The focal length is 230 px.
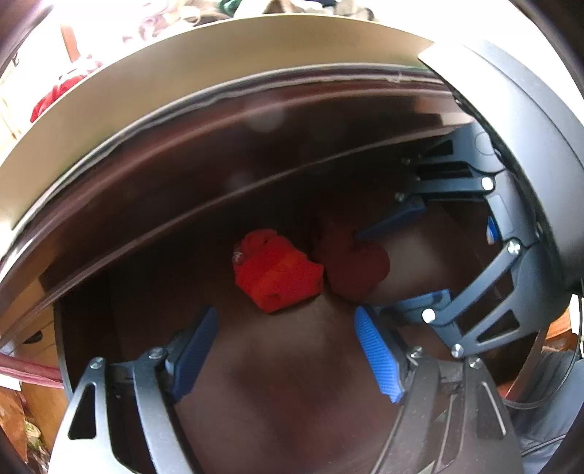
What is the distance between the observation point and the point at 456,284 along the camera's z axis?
0.529 feet

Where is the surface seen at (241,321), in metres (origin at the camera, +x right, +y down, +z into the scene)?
(-0.034, 0.055, 0.162)

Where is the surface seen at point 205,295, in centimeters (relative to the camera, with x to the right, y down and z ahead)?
(-6.6, 3.8, 17.2)

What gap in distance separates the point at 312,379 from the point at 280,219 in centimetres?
13.8

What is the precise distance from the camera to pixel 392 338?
0.088 meters

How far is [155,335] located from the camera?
153 millimetres

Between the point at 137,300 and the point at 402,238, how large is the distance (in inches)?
9.76

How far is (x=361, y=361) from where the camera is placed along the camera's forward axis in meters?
0.144

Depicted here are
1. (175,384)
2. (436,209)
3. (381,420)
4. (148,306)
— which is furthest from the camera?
(436,209)

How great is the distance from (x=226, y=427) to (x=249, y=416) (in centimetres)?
2.2

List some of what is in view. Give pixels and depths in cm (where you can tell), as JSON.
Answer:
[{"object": "brown drawer floor", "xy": [277, 387], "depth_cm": 13.9}, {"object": "cabinet", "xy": [140, 73]}]

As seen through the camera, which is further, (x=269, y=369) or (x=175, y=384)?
(x=269, y=369)

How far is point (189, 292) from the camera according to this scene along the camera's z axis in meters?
0.173

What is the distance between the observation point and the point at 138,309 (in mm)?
162

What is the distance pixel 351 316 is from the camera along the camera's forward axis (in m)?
0.161

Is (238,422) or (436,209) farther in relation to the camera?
(436,209)

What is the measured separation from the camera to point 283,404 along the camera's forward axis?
0.133 metres
